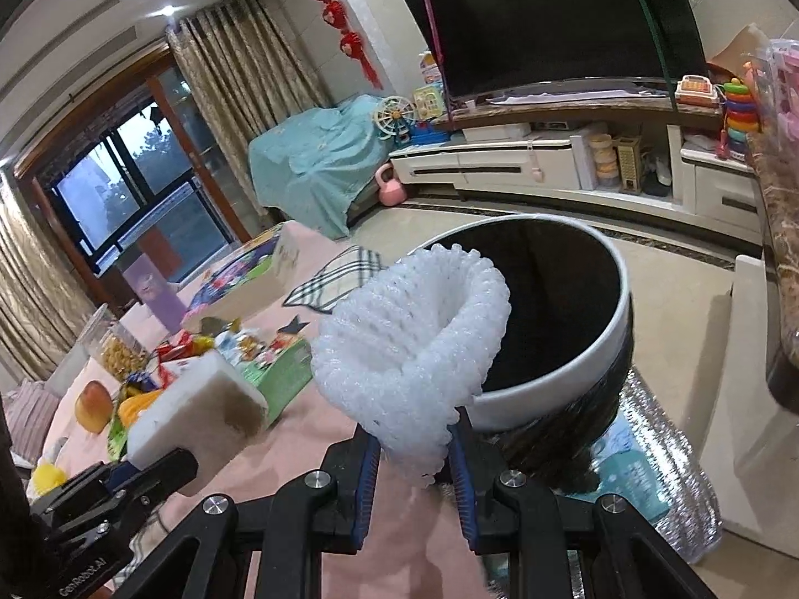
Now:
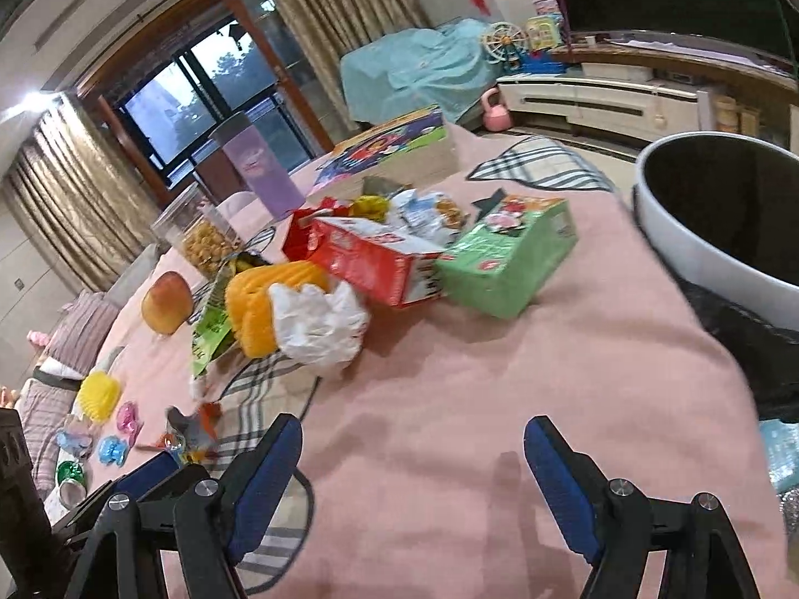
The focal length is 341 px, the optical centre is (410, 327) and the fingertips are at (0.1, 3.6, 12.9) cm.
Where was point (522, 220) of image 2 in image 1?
[277, 356]
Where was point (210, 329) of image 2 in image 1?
[118, 434]
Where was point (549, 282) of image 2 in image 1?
[291, 402]
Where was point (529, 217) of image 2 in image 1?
[280, 355]
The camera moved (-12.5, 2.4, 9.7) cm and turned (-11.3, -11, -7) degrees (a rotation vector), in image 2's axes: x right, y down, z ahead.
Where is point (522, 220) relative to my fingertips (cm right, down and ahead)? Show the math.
In image 1: (277, 356)
Lens distortion: too large to triangulate
Estimated depth ≈ 18.9 cm
Right of the camera ≈ 6.7 cm
Down from the camera ≈ -6.5 cm
Offset = (right, down, depth) - fingertips = (6.7, -6.5, 18.9) - (0.1, 3.6, 12.9) = (6.6, -10.1, 6.0) cm
Would closing now pinch that exact spot? no
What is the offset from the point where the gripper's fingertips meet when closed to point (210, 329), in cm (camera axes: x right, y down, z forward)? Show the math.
In image 1: (118, 434)
Lens distortion: too large to triangulate
Estimated depth ≈ 26.2 cm
Right of the camera ≈ -17.5 cm
Down from the camera ≈ 0.2 cm
Offset = (right, down, depth) - fingertips = (-17.5, 0.2, 26.2) - (0.1, 3.6, 12.9) = (-17.6, -3.4, 13.3) cm
Would closing now pinch that exact spot? no
